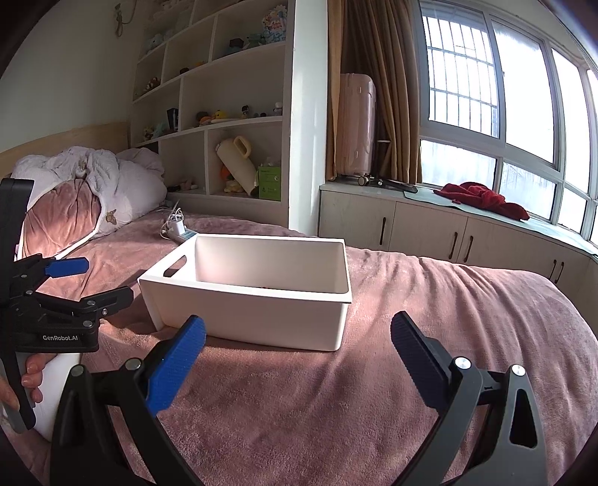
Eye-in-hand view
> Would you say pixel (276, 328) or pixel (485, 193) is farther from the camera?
Pixel (485, 193).
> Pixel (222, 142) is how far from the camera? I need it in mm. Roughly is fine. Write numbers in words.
Eight hundred thirty-one millimetres.
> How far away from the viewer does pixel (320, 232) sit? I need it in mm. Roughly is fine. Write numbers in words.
One thousand one hundred thirty-six millimetres.
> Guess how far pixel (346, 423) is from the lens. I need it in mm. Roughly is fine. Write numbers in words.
One hundred seventy-nine millimetres.
